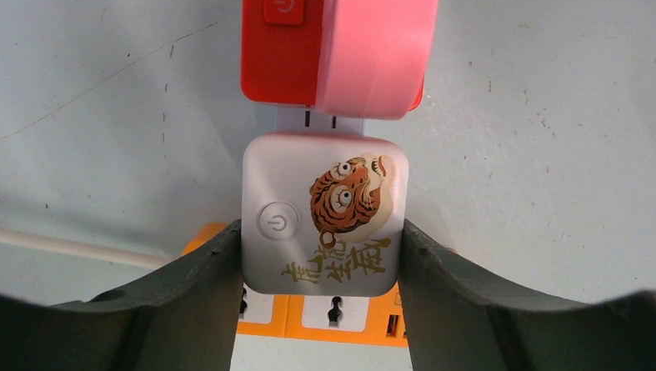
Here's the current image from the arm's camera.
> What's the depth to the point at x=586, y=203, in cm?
The point at x=586, y=203 sits about 22.2 centimeters away.
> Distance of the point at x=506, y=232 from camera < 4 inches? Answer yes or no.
No
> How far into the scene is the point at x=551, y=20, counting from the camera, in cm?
19.9 centimeters or so.
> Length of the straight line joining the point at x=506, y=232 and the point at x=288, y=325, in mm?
About 142 millimeters.
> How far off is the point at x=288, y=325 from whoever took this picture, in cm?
About 18.7 centimeters from the camera.
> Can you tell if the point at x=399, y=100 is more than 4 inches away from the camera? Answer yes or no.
No
